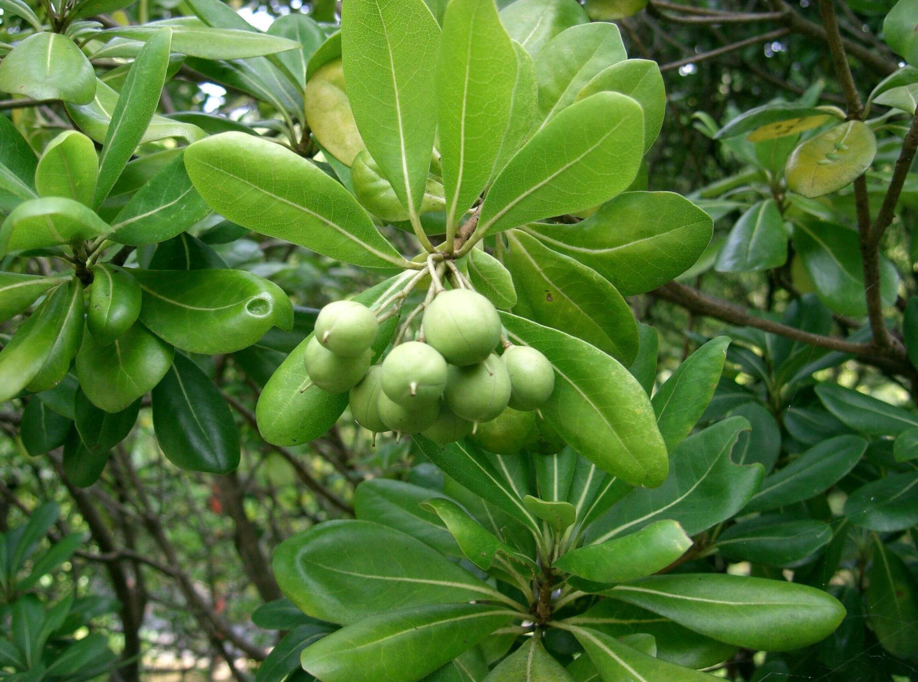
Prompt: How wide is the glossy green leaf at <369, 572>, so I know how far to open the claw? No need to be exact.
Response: The glossy green leaf at <369, 572>: about 2 centimetres.

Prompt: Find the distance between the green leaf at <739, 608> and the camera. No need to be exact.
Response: 19 centimetres.

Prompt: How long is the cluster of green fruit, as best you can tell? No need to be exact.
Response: Looks like 4 centimetres.

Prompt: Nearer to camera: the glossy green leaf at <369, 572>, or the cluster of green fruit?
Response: Looks like the cluster of green fruit.

